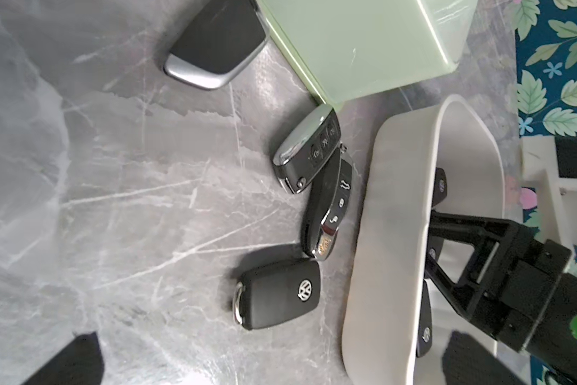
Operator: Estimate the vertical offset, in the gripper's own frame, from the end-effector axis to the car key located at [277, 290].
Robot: down 8.4 cm
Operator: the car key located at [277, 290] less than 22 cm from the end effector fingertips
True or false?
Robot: true
